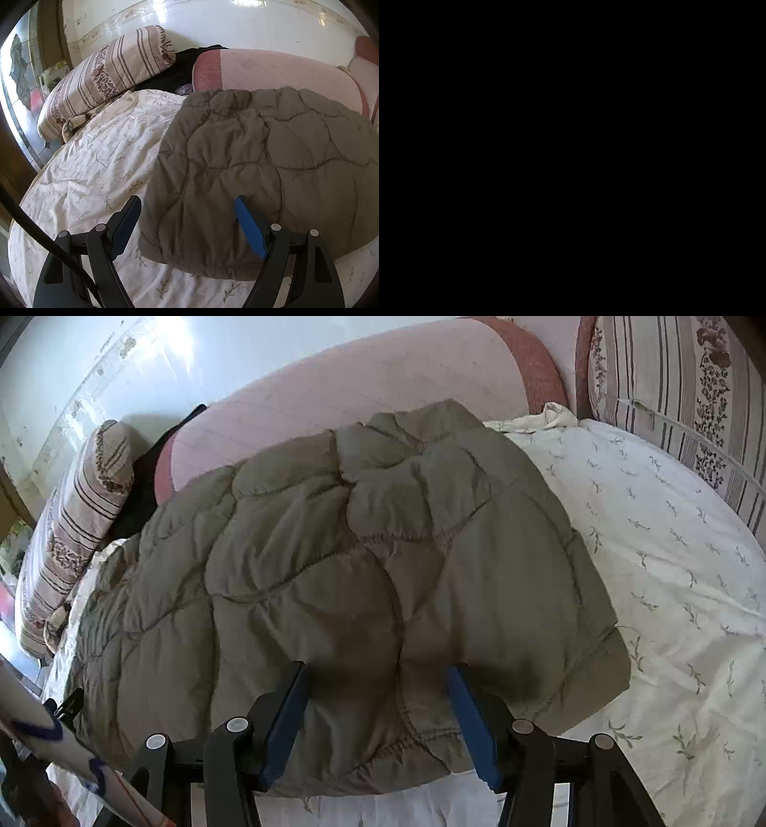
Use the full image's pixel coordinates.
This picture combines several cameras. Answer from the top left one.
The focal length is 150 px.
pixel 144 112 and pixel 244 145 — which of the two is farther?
pixel 144 112

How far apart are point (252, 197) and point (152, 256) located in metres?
0.11

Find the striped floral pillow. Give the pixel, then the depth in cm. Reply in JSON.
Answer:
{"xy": [107, 75], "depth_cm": 39.8}

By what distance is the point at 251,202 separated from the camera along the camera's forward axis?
0.12 metres

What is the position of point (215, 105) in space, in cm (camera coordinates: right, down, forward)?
(4.2, -8.3, 21.7)

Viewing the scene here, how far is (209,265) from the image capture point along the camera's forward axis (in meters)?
0.10

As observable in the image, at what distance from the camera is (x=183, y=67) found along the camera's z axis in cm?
48.1

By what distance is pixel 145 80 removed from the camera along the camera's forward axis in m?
0.48

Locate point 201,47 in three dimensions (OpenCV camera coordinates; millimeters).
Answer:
(62, -539, 555)

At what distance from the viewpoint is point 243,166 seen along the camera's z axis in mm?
139

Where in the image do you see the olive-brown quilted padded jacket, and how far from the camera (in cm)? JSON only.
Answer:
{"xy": [261, 166], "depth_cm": 13.3}

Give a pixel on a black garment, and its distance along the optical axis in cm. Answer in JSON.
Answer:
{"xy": [175, 68], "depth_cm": 48.1}

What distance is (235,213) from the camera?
114mm

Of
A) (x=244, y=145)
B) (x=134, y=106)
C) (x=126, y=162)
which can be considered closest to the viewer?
(x=244, y=145)

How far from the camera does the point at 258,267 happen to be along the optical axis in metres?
0.09

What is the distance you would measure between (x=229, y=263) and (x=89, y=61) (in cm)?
79.2

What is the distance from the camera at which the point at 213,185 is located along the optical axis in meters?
0.14

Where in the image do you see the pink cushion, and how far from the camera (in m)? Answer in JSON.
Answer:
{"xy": [272, 68], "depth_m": 0.335}

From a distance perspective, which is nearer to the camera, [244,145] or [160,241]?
[160,241]

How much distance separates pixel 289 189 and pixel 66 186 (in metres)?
0.41

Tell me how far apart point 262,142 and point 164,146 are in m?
0.12
